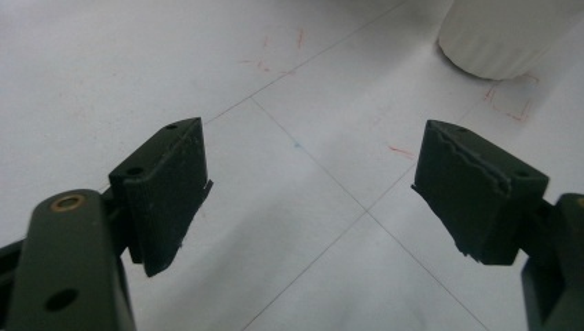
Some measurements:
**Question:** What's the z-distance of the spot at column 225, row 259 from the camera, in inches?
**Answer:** Around 5.2 inches.

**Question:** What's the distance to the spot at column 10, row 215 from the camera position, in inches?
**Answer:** 5.3 inches from the camera.

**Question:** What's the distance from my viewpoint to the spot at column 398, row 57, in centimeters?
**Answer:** Somewhere near 20.0 centimeters.

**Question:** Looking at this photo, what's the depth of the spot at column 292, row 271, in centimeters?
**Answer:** 13.2 centimeters.

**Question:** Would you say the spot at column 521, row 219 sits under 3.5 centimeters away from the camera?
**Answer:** no

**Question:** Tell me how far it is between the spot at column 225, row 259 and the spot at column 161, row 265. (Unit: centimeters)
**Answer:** Somewhere around 5.5 centimeters.

